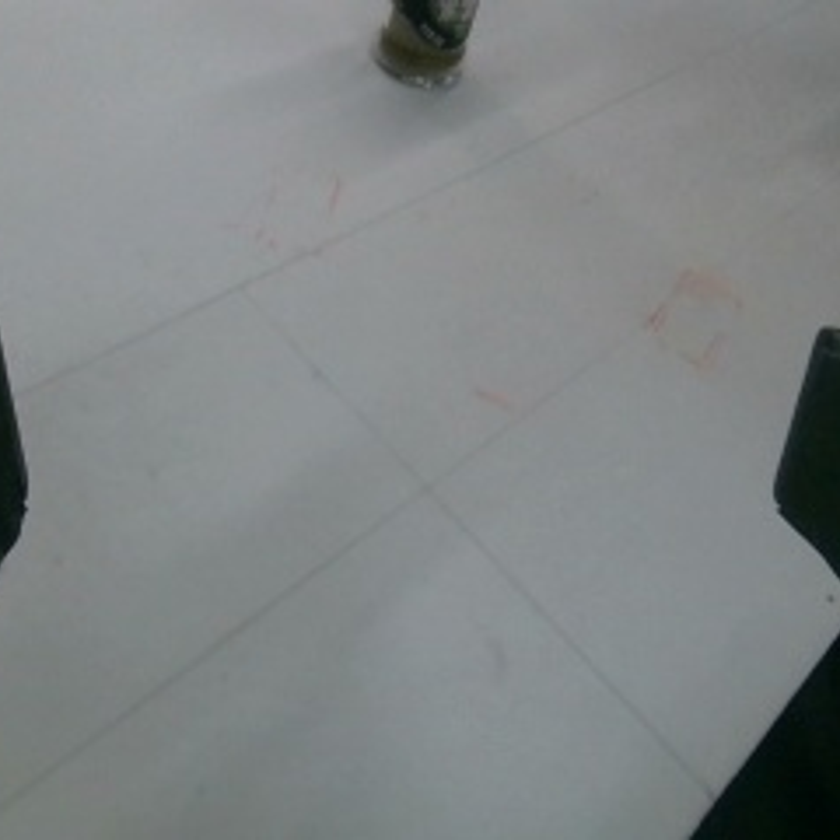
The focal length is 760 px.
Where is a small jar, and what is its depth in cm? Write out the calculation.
Pixel: (421, 36)
Opposite edges: (379, 43), (463, 43)
Size in pixels = 463 - 379 = 84 px
Actual size ≈ 3.6 cm
Distance = focal length × actual size / size in pixels = 760 × 3.6 / 84 = 32.6 cm
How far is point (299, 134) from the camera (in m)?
0.299
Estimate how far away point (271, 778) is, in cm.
17.2
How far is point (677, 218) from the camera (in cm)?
31.2
